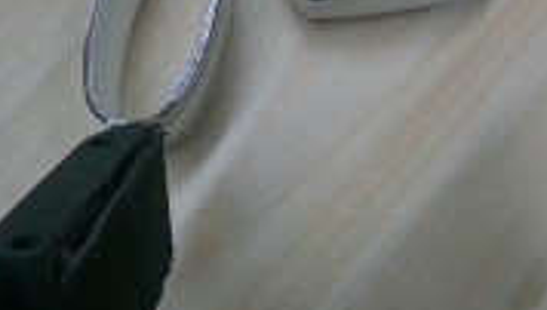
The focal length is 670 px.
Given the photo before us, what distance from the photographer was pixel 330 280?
4.60 inches

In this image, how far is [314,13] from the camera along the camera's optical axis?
122 millimetres

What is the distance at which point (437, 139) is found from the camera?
121 millimetres

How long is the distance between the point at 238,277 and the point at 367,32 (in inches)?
2.03

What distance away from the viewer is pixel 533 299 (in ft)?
0.37

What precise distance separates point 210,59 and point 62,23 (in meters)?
0.03

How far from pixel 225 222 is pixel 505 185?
51 millimetres

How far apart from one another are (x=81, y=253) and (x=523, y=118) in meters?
0.09

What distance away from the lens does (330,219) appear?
0.12 metres

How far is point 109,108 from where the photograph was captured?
12.2 centimetres

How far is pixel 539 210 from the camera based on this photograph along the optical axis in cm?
11.7

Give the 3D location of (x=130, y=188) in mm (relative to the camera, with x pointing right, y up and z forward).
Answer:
(-17, -4, 82)

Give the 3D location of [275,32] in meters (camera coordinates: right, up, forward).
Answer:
(0.001, 0.024, 0.128)

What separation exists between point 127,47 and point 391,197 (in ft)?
0.19

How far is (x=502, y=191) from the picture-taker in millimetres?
118

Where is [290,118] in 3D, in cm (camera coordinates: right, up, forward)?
(0.3, 0.7, 12.4)

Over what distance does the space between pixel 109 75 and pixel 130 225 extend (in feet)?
0.16

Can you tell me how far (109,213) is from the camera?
7.7cm
